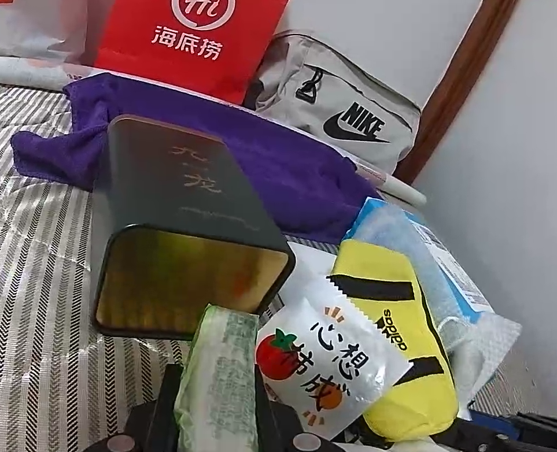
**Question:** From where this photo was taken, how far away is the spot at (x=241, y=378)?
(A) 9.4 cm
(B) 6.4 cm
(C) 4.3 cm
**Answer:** A

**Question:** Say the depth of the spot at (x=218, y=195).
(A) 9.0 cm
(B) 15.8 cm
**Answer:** B

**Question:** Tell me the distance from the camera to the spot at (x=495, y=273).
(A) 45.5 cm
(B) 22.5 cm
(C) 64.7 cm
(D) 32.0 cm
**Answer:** C

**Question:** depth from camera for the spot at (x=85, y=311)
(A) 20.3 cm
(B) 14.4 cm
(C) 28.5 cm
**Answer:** B

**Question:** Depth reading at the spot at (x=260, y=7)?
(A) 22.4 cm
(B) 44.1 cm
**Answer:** B

